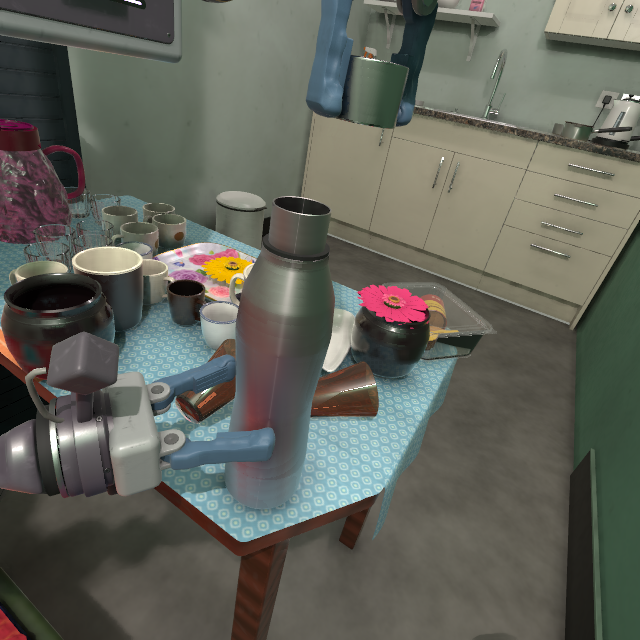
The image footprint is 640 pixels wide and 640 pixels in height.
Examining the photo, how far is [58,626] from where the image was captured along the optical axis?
74.4 cm

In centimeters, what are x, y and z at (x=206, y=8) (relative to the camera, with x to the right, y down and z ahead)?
(-47.3, -129.7, 164.0)

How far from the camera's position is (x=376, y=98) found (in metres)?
0.230

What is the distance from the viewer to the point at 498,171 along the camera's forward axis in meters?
2.116

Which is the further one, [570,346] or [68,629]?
[570,346]

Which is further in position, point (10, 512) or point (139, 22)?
point (10, 512)

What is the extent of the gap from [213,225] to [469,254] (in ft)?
4.927

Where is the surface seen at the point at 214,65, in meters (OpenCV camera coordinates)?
(-0.478, -1.152, 1.783)

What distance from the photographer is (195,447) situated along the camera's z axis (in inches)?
10.29

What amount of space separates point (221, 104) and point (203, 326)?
1.776 m

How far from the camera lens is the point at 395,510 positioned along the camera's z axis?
1.073 metres

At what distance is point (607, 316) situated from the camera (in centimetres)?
175.3

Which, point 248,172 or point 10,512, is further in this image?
point 248,172

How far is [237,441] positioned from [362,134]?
2489 millimetres

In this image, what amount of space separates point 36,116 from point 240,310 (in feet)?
2.723

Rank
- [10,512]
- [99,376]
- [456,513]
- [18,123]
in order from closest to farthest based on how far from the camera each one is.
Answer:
[99,376] < [18,123] < [10,512] < [456,513]

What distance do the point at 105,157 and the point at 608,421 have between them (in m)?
1.990

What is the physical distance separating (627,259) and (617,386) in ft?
3.020

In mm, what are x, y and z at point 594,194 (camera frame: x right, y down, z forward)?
(1353, -619, 1941)

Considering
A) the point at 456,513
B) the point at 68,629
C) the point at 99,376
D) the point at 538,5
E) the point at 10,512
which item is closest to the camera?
the point at 99,376

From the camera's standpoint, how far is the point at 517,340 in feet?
6.592

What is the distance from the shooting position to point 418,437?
51.6cm

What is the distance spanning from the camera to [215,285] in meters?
0.680
